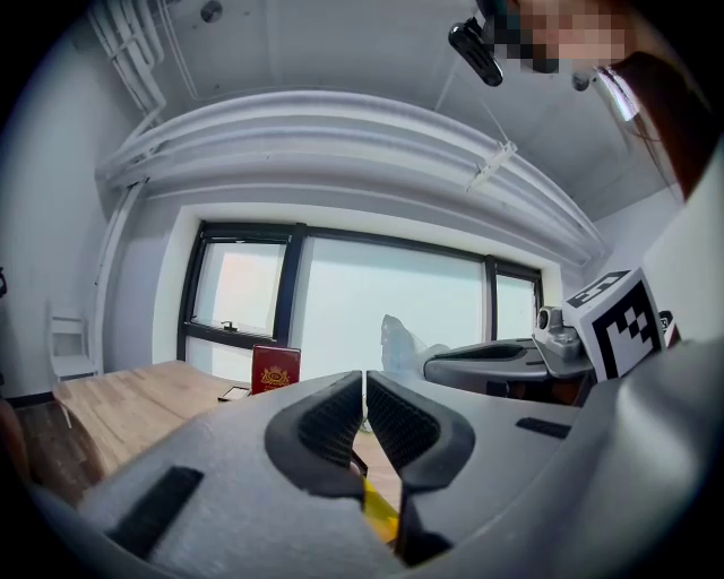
Tell me which of the surface at column 473, row 266 and the surface at column 216, row 373 sits nearer to the lens.
surface at column 216, row 373

Depth of the surface at column 447, row 303 from the viewer? (in mm) Number only.
1295

what is distance between the surface at column 447, row 303 and the surface at column 296, row 270
(in mm) Number only.
1176

Would the surface at column 322, row 325 be more than 2000 millimeters from the camera in this shot? (yes/no)
No

Need depth of the surface at column 212, row 368 from the camera. (in mm) Number only.
1007

